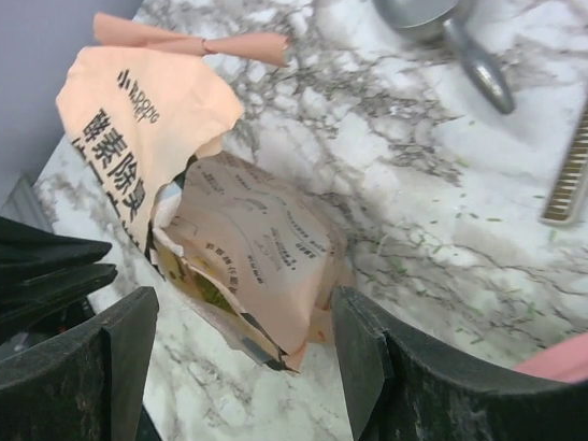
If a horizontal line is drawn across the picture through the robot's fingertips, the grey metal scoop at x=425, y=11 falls above it.
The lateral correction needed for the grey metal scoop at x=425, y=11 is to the right.
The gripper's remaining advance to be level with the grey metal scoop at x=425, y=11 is 0.308 m.
